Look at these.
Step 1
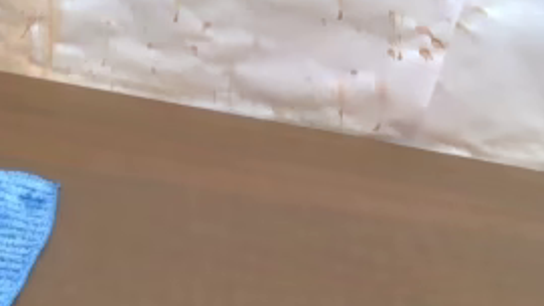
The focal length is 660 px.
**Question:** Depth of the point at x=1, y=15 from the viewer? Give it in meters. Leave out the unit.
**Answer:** 0.564

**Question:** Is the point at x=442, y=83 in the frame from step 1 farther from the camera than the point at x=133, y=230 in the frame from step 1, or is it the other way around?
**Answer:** point at x=442, y=83 in the frame from step 1

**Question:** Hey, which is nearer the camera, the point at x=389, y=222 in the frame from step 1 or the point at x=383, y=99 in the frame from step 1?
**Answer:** point at x=389, y=222 in the frame from step 1

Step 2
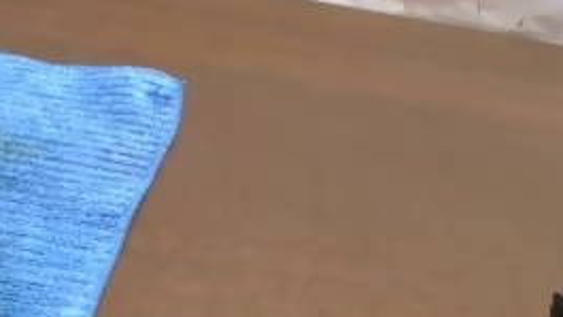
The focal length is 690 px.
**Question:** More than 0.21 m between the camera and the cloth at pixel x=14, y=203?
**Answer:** yes

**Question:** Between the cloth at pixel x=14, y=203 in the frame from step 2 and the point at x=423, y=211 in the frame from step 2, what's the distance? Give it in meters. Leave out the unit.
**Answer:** 0.221

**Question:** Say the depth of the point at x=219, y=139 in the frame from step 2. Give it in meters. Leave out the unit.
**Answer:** 0.417

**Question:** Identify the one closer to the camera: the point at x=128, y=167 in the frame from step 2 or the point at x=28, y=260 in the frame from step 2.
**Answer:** point at x=28, y=260 in the frame from step 2

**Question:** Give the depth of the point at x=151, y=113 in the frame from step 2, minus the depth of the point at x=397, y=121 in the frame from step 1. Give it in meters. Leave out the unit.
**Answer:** -0.241

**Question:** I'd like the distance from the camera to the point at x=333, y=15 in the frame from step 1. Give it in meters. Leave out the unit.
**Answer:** 0.602

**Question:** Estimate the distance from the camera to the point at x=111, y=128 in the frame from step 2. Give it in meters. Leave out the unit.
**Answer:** 0.398

